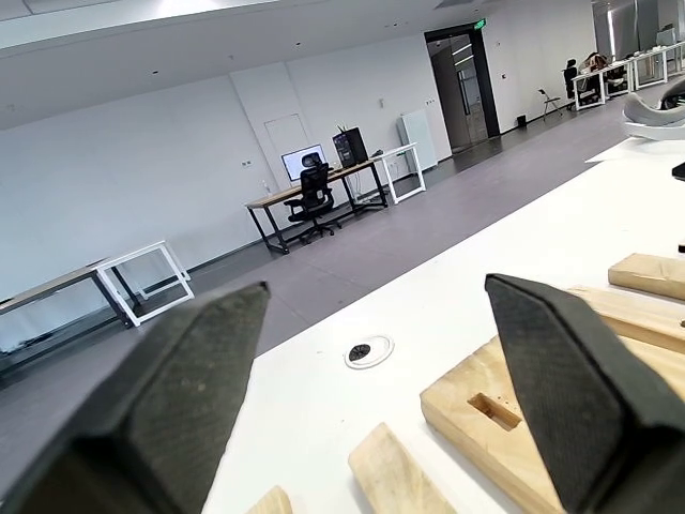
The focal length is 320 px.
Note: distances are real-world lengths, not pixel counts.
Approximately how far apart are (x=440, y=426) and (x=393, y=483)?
0.06 metres

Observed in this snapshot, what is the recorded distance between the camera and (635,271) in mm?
320

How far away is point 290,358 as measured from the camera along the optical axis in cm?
43.8

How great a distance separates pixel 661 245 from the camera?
0.39 metres

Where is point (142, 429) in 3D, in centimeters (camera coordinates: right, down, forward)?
(-3.3, 2.4, 5.1)

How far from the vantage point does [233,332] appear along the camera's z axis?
0.08 metres

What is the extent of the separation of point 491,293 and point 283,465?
0.27 metres

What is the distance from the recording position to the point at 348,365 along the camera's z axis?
0.38 m

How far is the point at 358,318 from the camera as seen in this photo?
478 millimetres

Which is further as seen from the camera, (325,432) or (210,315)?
(325,432)

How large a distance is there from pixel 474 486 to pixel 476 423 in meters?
0.04

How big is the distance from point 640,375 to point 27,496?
8.9 centimetres

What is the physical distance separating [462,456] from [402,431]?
0.175 feet

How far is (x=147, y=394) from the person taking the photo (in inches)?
2.07

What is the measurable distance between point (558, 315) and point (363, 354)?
0.34 metres

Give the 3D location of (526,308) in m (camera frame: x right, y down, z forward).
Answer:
(0.039, 0.008, 0.075)

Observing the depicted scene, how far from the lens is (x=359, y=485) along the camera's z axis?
23.7 cm

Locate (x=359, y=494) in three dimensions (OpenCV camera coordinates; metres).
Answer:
(0.001, 0.157, 0.231)

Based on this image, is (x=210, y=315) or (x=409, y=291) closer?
(x=210, y=315)

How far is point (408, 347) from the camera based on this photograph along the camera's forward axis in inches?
14.99

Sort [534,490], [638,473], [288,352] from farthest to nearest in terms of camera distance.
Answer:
[288,352], [534,490], [638,473]

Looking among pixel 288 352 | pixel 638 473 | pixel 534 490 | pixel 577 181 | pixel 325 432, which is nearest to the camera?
pixel 638 473

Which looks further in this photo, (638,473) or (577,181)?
(577,181)
